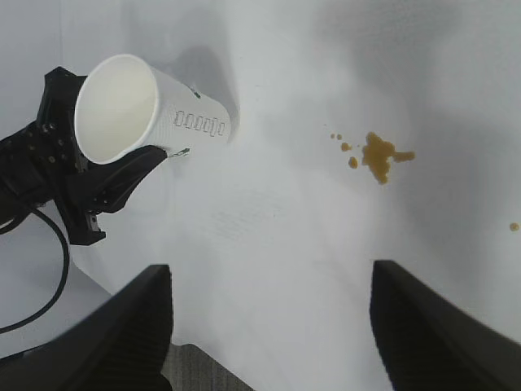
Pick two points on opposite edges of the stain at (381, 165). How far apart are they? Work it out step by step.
Physical size ~ 2.7 cm
Edge pixels: (375, 177), (392, 144)
Size in the image = sqrt((392 - 375)**2 + (177 - 144)**2) = 37 px
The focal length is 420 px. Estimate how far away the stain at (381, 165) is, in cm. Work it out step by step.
Distance = focal length * physical size / size in the image = 420 * 2.7 / 37 = 30.6 cm
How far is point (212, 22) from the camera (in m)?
0.431
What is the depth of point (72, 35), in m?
0.665
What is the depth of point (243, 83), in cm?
40.4
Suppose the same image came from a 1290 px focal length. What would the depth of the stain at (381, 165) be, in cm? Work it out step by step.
Distance = focal length * physical size / size in the image = 1290 * 2.7 / 37 = 94.1 cm
